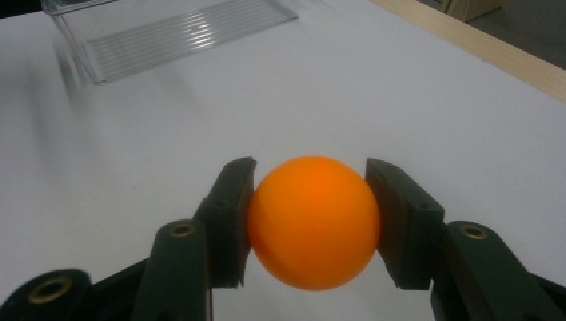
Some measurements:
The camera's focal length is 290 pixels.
How wide must the gripper open to fit around the orange ball (centimetres)? Leave out the unit.
=> 4
